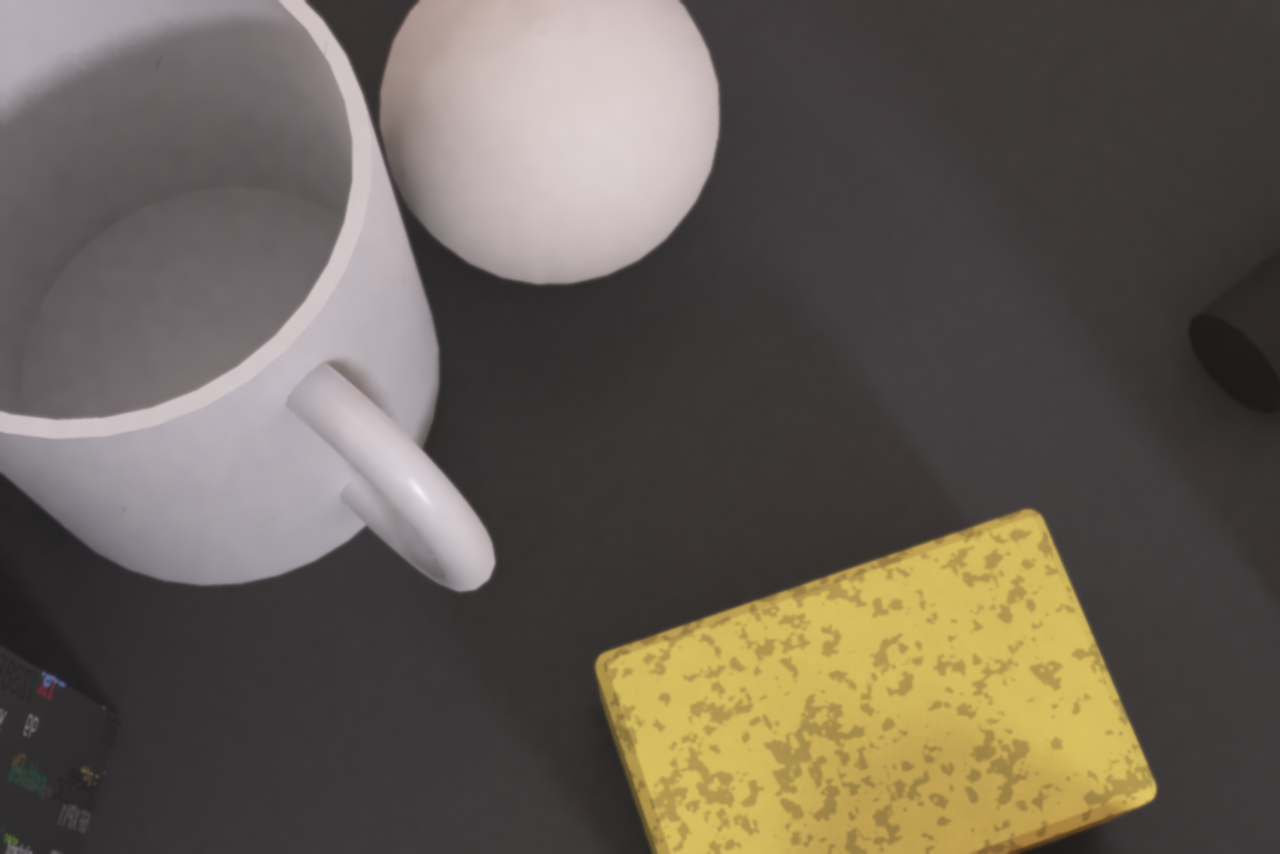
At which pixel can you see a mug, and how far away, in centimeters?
(192,268), 39.4 centimeters

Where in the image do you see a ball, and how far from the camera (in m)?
(549, 129), 0.339 m

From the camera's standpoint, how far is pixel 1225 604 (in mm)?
374

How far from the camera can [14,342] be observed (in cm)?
38.2

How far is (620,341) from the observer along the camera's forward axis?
0.392 m

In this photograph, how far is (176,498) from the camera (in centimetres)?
31.9

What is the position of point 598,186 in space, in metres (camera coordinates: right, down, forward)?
(-0.008, -0.044, 0.345)

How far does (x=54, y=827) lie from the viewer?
1.126 ft

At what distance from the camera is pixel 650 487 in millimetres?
382

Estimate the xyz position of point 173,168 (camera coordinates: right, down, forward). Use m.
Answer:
(-0.096, -0.053, 0.388)

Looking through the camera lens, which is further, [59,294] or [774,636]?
[59,294]

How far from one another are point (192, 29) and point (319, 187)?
58 mm

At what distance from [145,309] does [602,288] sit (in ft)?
0.312

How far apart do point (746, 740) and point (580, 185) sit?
10.4 centimetres

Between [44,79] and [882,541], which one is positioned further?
[882,541]

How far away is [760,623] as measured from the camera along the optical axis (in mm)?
333

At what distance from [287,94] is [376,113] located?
0.062 meters

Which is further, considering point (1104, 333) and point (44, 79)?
point (1104, 333)

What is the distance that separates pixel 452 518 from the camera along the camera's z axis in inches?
11.99
